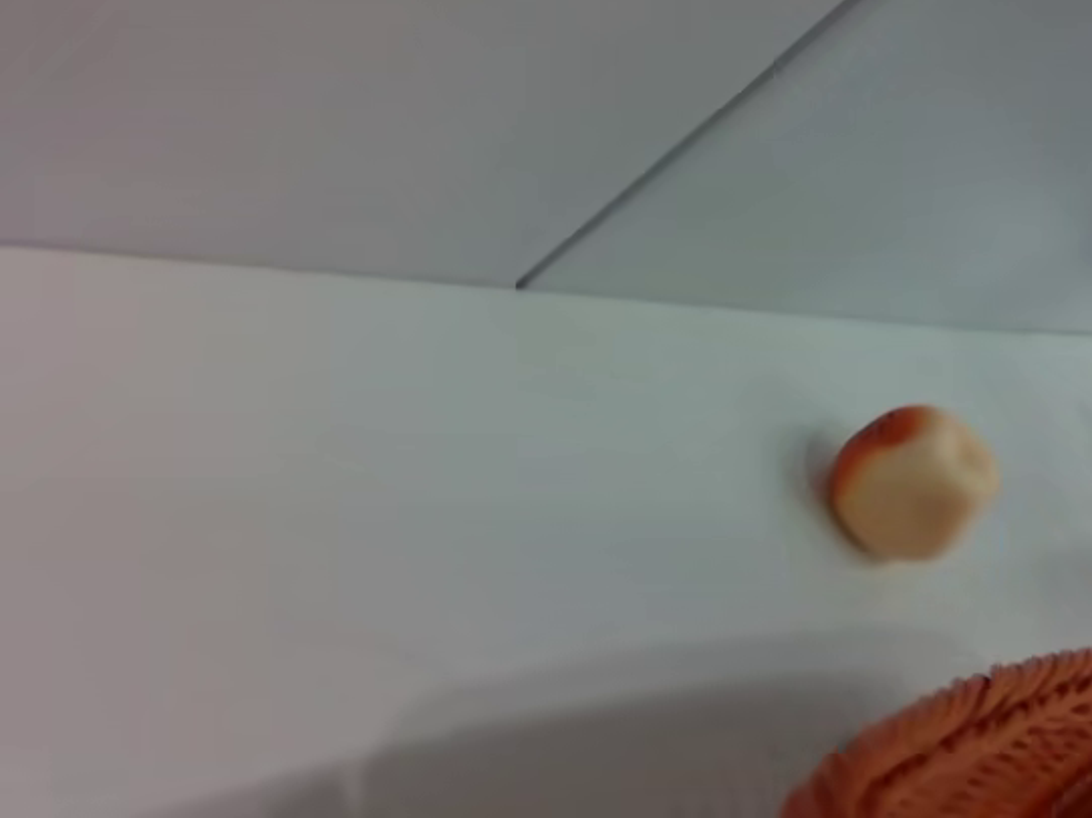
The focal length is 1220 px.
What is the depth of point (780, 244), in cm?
46.5
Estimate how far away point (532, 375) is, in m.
0.39
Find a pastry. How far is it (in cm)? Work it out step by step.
Location: (915, 480)
Edge pixels: (851, 541), (965, 427)
Size in the image = √((965 − 851)² + (541 − 427)²) = 161 px
Actual size ≈ 6.0 cm
Depth = focal length × actual size ÷ size in the image = 1220 × 6.0 ÷ 161 = 45.5 cm
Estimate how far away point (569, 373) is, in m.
0.40
